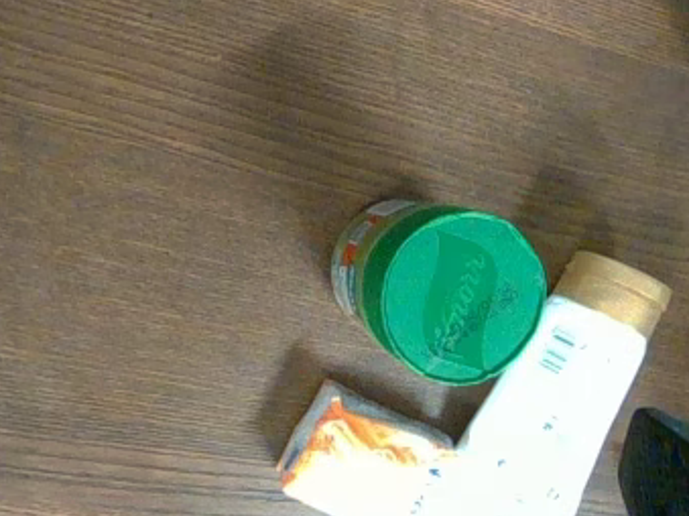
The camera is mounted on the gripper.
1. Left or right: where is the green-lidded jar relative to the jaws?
right
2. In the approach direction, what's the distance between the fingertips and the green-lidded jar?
about 13.8 cm
